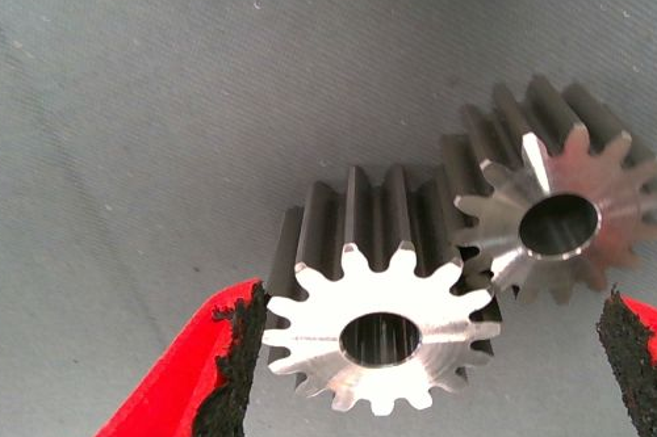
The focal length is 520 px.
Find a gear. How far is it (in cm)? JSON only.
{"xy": [377, 322], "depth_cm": 11.4}
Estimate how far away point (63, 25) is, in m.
0.100
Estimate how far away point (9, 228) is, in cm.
12.4
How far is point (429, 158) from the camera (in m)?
0.118
